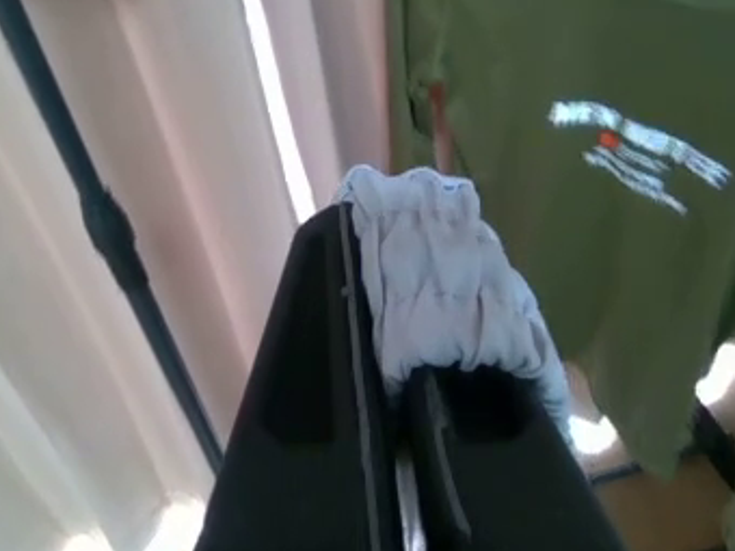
viewer distance to the point at (591, 368):
814 mm
viewer distance to the point at (37, 165):
684 mm
viewer distance to the point at (193, 70):
669 mm
viewer distance to the point at (39, 167):
682 mm
